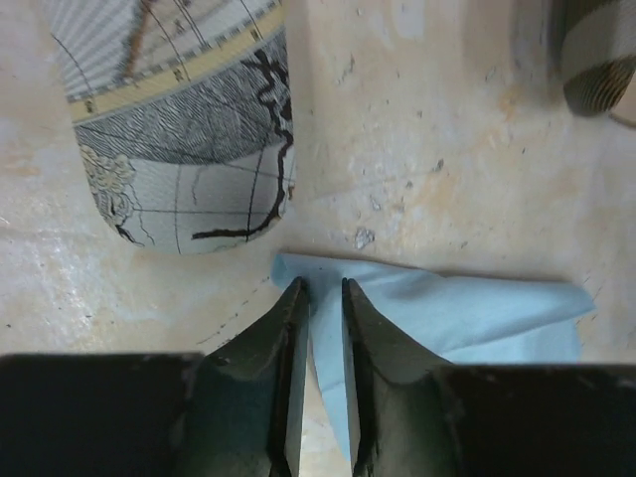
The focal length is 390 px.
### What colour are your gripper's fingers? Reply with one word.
Black

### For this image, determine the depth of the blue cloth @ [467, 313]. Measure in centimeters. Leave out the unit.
17.4

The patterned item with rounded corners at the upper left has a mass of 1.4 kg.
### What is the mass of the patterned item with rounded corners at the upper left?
1.4 kg

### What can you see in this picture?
Your dark gripper fingers are over a folded piece of cloth on a pale, speckled surface, with a patterned, rounded item to the upper left and part of a dark object at the upper right.

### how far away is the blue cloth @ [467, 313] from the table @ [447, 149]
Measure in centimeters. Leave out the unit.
7.3

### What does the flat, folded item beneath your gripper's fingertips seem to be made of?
It seems to be made of soft fabric.

